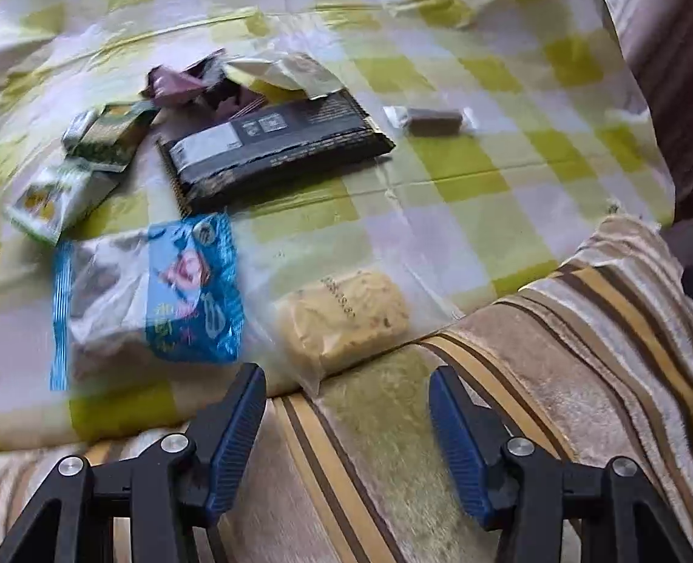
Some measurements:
range to the black bar packet at x=273, y=148 = 19.7 cm
the blue-and-silver packet at x=152, y=293 depth estimate = 14.3 cm
the yellow-checked cloth at x=474, y=39 to the yellow cake at x=346, y=318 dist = 34.8 cm
camera range to the yellow cake at x=346, y=318 = 15.9 cm
the yellow-checked cloth at x=474, y=39 vs the point at x=197, y=294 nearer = the point at x=197, y=294
camera range to the point at x=249, y=290 = 17.4 cm
depth reading for the small brown bar at x=431, y=121 = 23.9 cm
depth at the point at x=306, y=446 = 12.1 cm
